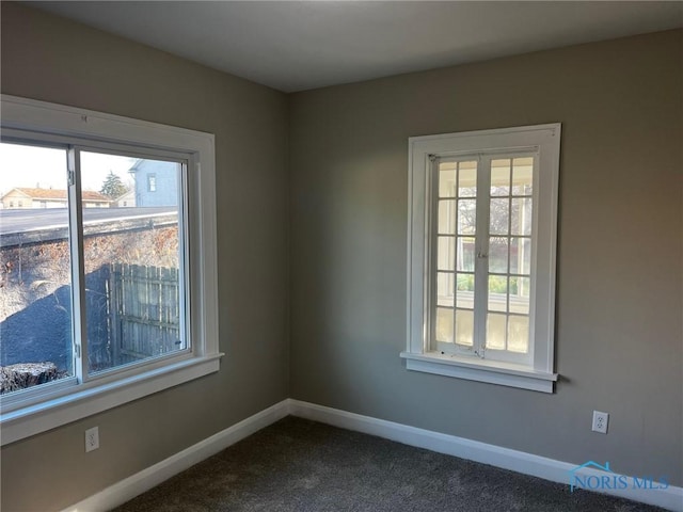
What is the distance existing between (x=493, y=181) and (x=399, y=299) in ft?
3.13

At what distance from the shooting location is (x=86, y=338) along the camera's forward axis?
2404mm

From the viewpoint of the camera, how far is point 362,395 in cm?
338

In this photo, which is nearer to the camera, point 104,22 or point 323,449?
point 104,22

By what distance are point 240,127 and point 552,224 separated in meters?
2.03

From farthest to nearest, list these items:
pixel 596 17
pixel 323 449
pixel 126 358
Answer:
pixel 323 449 → pixel 126 358 → pixel 596 17

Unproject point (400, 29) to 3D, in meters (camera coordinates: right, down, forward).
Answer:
(0.29, -1.11, 2.34)

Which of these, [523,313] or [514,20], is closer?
[514,20]

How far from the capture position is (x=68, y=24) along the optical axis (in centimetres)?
220

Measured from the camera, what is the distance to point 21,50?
2037mm

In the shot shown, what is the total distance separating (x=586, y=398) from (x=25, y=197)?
3.01 metres

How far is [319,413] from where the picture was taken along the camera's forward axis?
3.55 metres

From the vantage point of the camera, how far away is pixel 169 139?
2680mm

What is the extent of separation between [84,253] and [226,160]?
106 centimetres

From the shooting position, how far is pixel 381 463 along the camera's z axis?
116 inches

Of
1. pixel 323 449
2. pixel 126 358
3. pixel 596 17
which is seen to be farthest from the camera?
pixel 323 449

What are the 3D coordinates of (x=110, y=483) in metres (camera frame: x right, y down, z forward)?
(-1.19, 1.18, 2.46)

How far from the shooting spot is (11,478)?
6.80 ft

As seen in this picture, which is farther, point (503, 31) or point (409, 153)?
point (409, 153)

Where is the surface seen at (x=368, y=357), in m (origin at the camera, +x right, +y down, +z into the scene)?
(0.19, 0.71, 3.34)

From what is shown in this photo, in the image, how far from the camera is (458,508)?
8.16 ft

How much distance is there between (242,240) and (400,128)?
1.28 m

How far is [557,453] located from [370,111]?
240 cm
